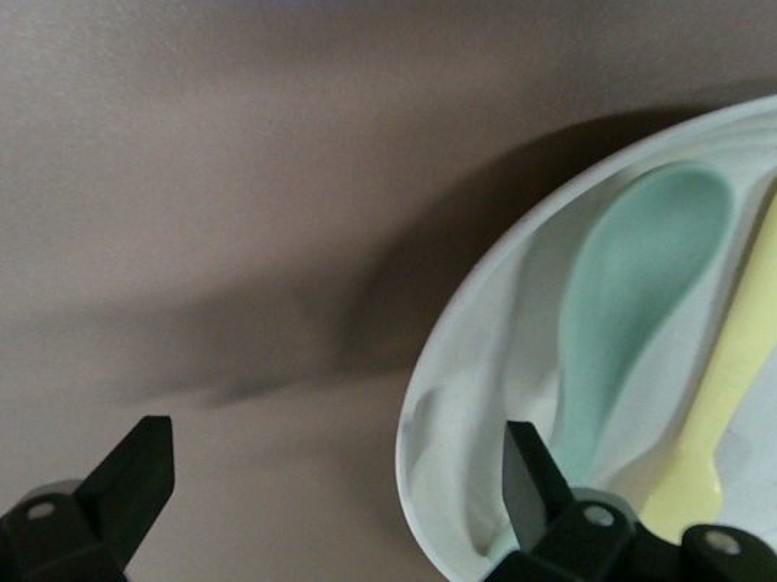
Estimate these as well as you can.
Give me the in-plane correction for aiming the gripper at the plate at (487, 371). Move 0.045 metres right and 0.021 metres up to align with the plate.
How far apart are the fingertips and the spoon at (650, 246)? 0.105 metres, roughly.
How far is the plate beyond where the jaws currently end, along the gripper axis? Roughly 0.010 metres.
